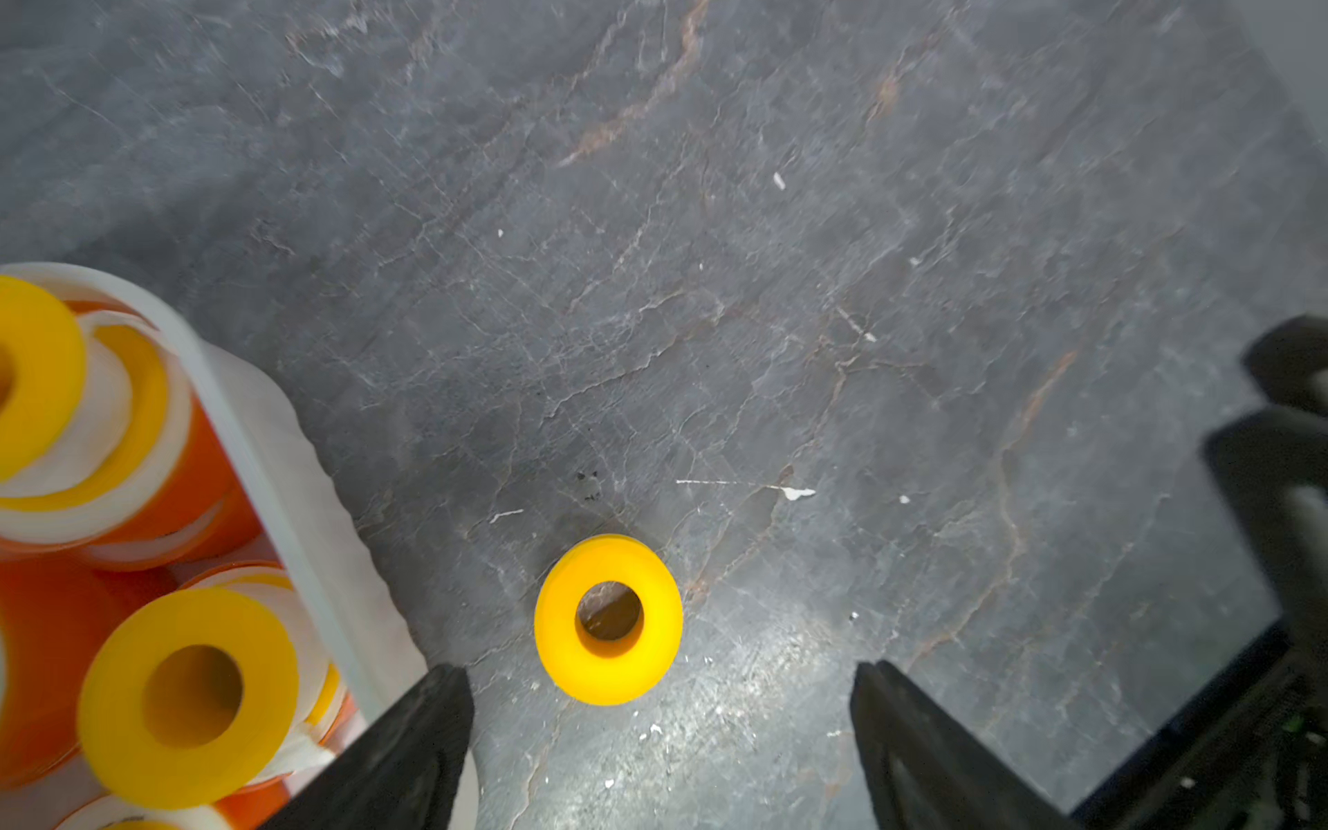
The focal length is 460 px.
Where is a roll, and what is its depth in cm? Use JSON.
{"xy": [205, 687], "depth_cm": 14.6}
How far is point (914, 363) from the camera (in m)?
0.24
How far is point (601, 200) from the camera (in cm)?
22.9
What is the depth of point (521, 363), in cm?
21.4
